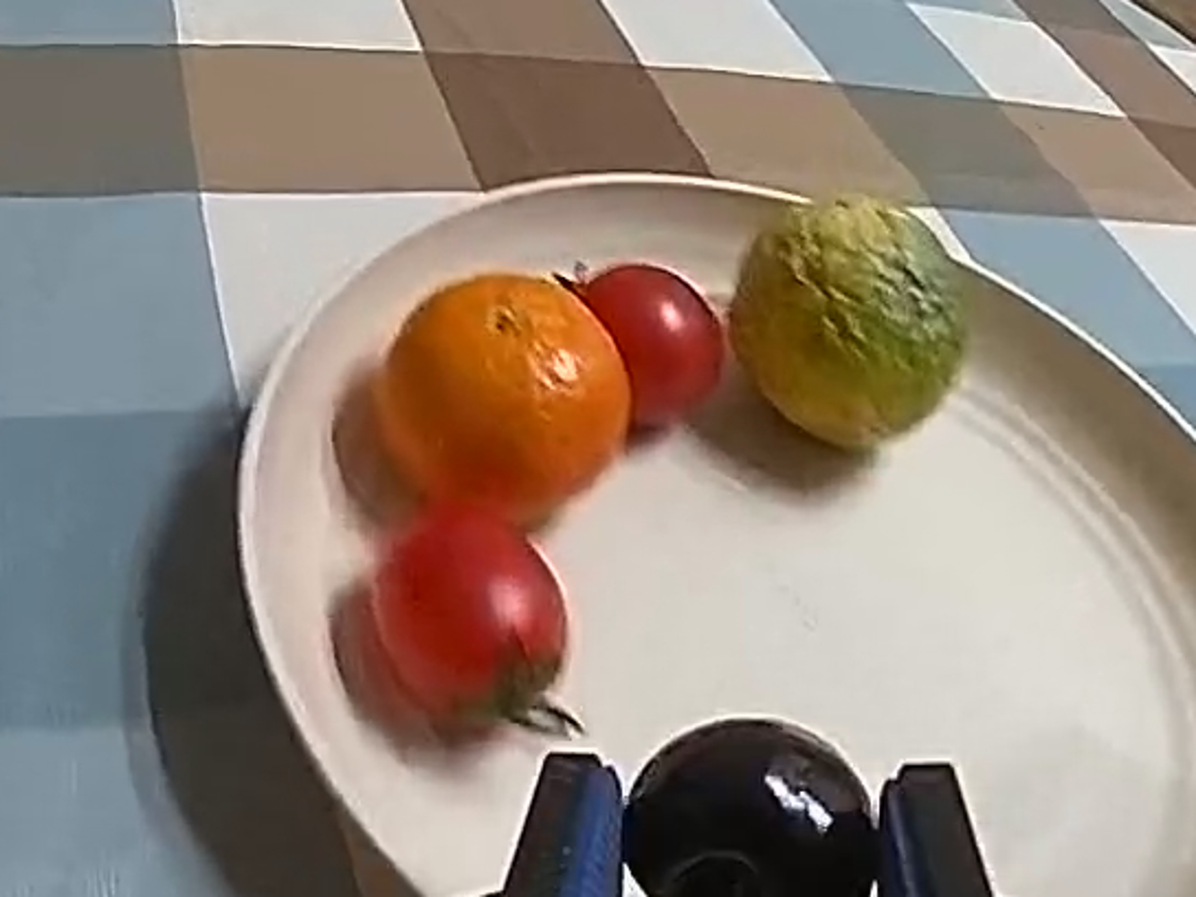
After a quarter turn to the right, which edge would the green-yellow fruit located at (849, 304) be closer to, the top or bottom?
=> bottom
Listing them right to left as the camera sees them, which should I name first, the green-yellow fruit located at (849, 304) or the red tomato located at (654, 315)?
=> the green-yellow fruit
Which side of the cream plate located at (1008, 592) do I nudge, left or right, so it ends up closer to the middle of the image?
=> right
